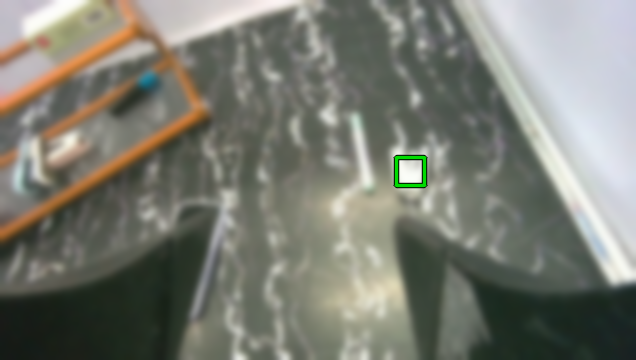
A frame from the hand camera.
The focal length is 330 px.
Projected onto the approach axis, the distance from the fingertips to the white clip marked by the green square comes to 17.2 cm.
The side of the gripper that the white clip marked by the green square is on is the right.
